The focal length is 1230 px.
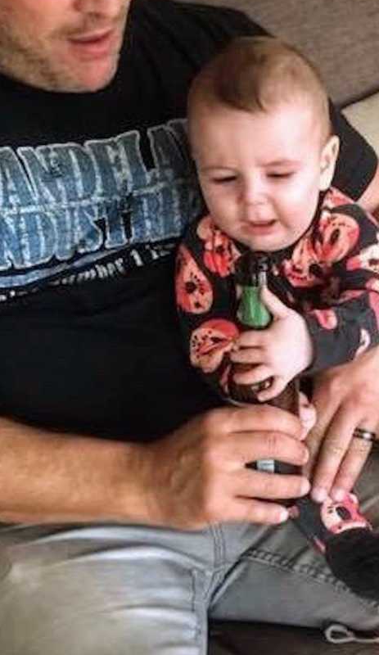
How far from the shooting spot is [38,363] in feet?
4.65

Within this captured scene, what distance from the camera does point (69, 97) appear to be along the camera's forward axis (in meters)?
1.45

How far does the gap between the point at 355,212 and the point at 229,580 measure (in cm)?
45

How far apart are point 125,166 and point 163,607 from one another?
20.7 inches

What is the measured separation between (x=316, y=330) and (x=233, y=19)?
1.76ft

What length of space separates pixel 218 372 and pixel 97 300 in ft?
0.60

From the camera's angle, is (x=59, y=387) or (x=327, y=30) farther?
(x=327, y=30)

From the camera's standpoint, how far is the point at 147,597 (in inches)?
49.3

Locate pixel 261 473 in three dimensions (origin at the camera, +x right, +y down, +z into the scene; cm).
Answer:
(7, 15, 124)

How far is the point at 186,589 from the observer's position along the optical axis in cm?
130

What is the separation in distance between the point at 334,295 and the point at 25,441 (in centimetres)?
39

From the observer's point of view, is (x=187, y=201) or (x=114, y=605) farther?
(x=187, y=201)

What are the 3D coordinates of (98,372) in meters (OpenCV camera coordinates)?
(-0.10, 0.05, 1.43)

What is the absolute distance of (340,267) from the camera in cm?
142

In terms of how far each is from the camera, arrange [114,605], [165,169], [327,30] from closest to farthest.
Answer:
[114,605], [165,169], [327,30]

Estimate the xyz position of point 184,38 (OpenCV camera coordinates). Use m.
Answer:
(-0.01, -0.37, 1.58)

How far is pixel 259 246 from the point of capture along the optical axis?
140 cm

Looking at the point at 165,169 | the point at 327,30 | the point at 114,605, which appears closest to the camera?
the point at 114,605

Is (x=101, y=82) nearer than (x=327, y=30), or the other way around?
(x=101, y=82)

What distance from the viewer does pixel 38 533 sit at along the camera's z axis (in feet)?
4.29

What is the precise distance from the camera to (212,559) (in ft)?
4.42

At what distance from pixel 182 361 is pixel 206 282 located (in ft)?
0.34

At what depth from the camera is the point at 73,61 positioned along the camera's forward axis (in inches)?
54.8
